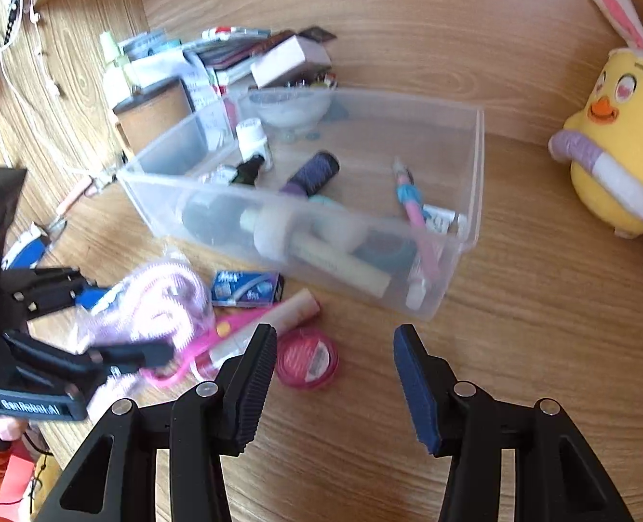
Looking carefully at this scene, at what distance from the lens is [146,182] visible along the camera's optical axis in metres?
0.182

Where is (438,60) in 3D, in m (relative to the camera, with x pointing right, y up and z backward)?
(0.131, 0.230, -0.265)

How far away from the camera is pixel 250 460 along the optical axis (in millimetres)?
127

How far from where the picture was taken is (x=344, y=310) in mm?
180

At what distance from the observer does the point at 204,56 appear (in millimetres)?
260

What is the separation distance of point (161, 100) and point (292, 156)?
16.2cm

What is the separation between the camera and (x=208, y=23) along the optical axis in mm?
327

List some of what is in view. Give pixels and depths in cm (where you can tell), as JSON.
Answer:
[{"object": "yellow plush chick", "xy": [638, 152]}, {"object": "pink round tin", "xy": [308, 359], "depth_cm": 15.1}]

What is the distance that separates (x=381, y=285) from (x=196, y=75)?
316 millimetres

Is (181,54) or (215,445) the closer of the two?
(215,445)

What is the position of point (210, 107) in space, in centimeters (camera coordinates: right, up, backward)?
(-11.4, 15.6, -26.0)

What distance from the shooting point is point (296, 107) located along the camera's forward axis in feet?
0.872

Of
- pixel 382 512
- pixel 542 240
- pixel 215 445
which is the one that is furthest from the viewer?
pixel 542 240

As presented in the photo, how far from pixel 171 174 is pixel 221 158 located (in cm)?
6.8

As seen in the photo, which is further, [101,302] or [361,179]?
[361,179]

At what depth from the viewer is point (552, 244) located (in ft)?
0.604

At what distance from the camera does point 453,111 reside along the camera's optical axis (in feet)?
0.657

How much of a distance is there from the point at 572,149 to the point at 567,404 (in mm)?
188
